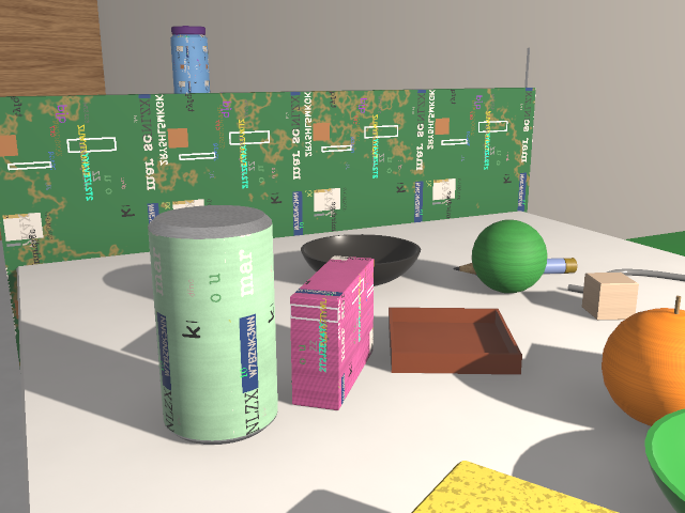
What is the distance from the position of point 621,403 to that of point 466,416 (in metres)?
0.09

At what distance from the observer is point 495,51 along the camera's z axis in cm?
273.8

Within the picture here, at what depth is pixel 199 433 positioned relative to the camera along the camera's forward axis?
0.37 metres

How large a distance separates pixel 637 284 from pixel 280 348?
0.950 ft

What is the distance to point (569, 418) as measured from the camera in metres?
0.40

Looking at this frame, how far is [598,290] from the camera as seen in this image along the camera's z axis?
1.807 ft

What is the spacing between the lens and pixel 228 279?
34.7 cm

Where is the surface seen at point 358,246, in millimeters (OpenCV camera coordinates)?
(16, -11, 708)

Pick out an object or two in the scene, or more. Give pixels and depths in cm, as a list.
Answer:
- bowl (365, 248): 70.7 cm
- can (215, 321): 35.1 cm
- box (331, 331): 39.7 cm
- cube (609, 295): 55.0 cm

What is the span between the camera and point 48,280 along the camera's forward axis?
66.4cm

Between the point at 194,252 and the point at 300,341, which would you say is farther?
the point at 300,341

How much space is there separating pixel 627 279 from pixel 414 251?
7.68 inches

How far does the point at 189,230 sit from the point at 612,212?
99.71 inches

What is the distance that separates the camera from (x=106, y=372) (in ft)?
1.52

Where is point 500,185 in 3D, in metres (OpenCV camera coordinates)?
(0.221, -0.099, 0.954)

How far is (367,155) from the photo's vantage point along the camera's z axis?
2.803ft

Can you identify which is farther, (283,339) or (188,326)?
(283,339)
